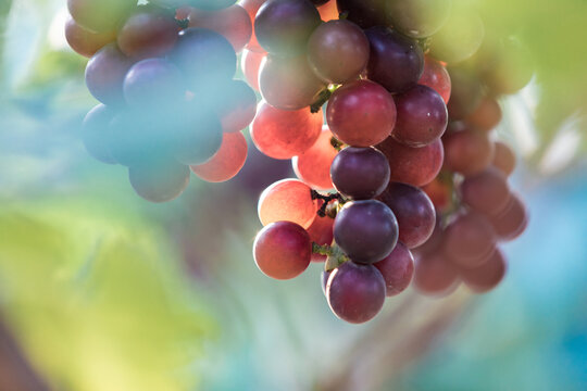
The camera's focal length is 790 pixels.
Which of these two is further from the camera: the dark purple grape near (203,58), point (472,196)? My answer is point (472,196).
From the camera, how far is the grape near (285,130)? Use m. 0.261 m or so.
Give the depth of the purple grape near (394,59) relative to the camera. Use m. 0.233 m or so.
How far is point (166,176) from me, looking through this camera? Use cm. Its depth is about 23.1 cm.
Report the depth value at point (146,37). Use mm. 225 mm or so.
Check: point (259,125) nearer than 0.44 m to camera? Yep
